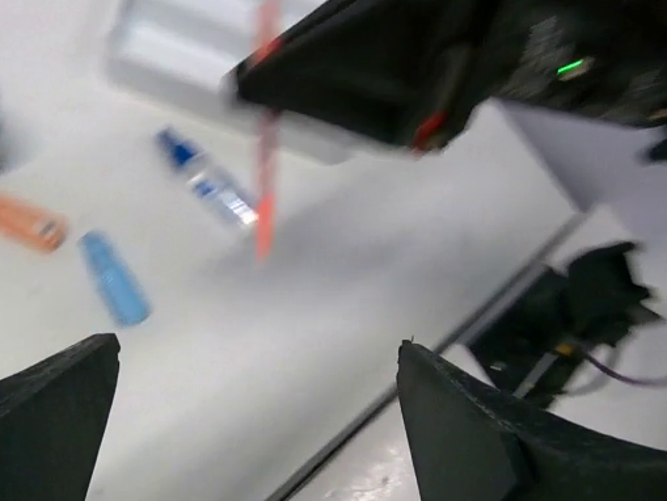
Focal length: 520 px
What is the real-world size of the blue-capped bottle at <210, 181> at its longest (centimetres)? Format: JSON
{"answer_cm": 12.1}

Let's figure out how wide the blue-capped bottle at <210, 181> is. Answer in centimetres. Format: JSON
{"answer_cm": 3.4}

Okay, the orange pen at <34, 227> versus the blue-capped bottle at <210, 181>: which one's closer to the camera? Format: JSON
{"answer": "orange pen"}

